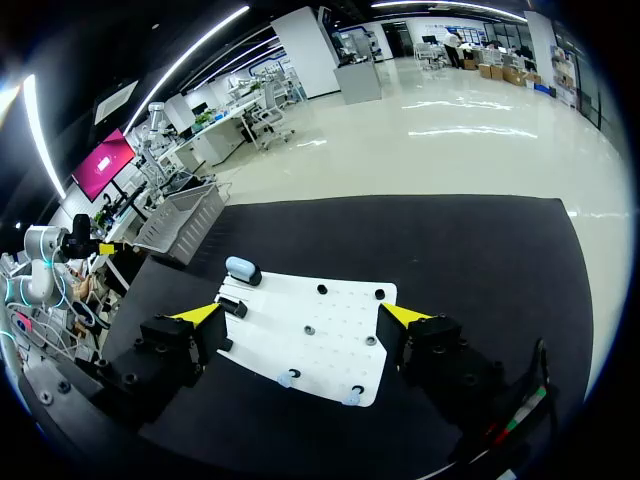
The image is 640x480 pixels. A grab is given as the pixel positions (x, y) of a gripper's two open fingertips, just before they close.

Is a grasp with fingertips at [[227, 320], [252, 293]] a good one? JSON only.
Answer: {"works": false, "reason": "slips"}

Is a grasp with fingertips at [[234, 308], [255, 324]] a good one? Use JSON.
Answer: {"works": true}

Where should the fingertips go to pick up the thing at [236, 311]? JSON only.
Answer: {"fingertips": [[234, 327], [257, 297]]}

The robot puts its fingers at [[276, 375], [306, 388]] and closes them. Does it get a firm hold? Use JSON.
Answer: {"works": true}

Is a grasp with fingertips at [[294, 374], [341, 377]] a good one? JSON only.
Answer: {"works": false, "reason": "finger_hits_object"}

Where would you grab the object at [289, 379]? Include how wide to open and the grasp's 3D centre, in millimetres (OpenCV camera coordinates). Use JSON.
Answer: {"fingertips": [[277, 374], [306, 380]], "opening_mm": 39, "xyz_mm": [-20, 174, 213]}

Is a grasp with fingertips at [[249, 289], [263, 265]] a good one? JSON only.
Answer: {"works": true}

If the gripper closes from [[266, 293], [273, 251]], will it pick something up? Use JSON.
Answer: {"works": false, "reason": "slips"}

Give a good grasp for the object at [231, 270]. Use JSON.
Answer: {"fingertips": [[236, 289], [255, 259]]}

